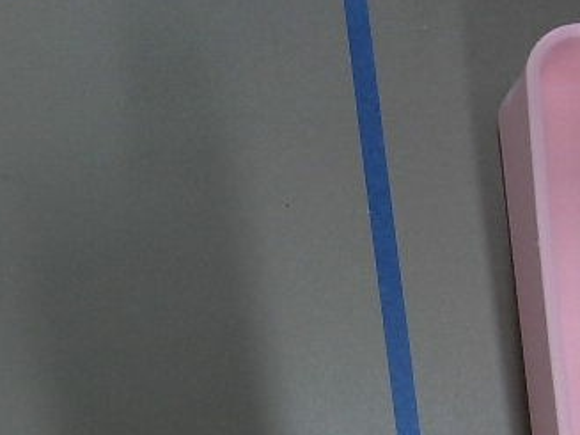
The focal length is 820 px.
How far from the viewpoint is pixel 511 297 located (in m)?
0.353

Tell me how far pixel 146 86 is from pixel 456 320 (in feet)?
0.555

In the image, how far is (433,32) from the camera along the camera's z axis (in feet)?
1.144

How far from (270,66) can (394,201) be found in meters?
0.080

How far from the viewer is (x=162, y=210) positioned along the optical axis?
0.361 m

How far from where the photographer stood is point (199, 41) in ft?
1.168

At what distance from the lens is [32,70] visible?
14.24 inches

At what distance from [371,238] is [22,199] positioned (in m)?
0.155

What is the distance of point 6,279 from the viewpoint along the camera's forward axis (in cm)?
36.6

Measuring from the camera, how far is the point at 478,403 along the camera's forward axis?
1.167ft

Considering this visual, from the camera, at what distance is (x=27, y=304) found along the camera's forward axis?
367 mm

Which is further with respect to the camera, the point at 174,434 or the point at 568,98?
the point at 174,434

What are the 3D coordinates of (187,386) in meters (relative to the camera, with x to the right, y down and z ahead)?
(-0.045, 0.074, 0.364)

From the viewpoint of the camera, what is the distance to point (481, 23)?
1.139 feet

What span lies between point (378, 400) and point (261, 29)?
169 mm

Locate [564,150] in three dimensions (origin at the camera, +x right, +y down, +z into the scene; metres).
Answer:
(0.116, -0.029, 0.345)

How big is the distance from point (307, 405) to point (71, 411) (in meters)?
0.104

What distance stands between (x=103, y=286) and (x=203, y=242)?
0.048 meters

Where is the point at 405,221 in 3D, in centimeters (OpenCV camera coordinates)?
(5.0, 0.1, 35.4)
